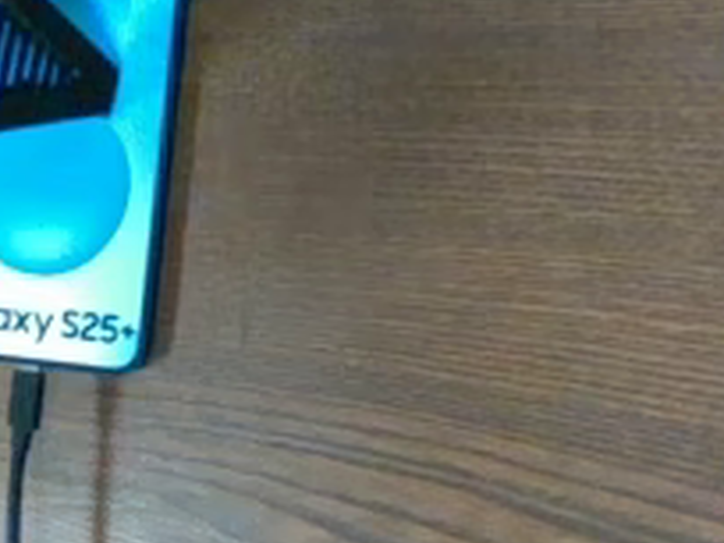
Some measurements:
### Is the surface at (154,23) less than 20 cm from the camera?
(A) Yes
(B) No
(B)

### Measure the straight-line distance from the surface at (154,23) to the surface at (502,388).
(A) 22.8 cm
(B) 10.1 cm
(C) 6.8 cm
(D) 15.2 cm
(D)

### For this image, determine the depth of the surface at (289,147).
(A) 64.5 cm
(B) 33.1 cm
(B)

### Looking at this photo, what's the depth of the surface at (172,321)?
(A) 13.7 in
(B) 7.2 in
(A)

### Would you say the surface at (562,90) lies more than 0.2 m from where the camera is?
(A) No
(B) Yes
(B)

